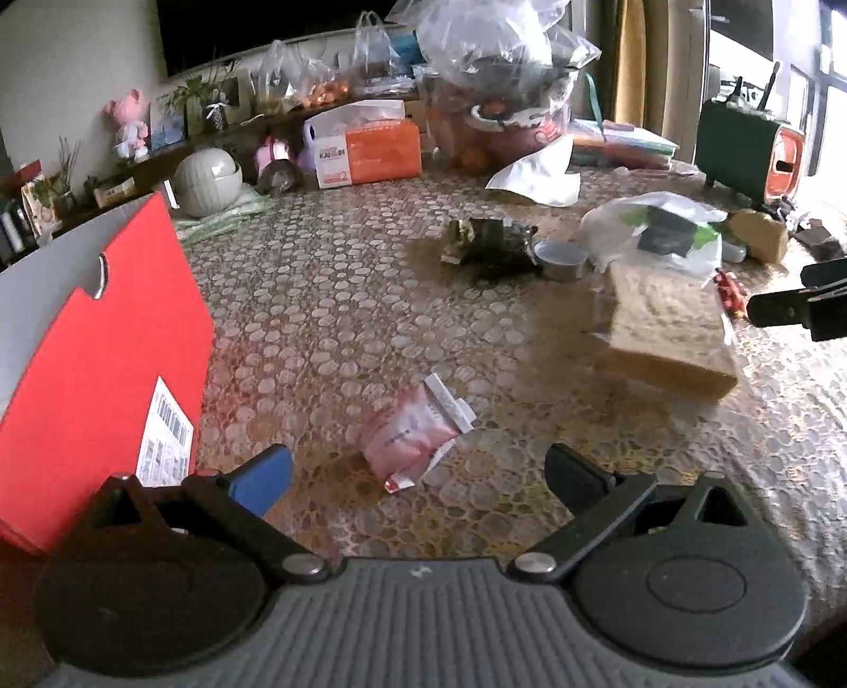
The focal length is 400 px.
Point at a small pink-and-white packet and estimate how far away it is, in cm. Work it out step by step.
Position in the image: (411, 440)
Endpoints: (371, 471), (452, 395)
Apparent span = √((452 − 371)² + (471 − 395)²) = 111 px
Physical span ≈ 4.6 cm
Distance from the camera = focal length × physical span ÷ apparent span = 400 × 4.6 ÷ 111 = 16.6 cm
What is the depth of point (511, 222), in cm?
29.1
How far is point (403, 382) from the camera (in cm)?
21.0
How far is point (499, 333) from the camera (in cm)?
23.3
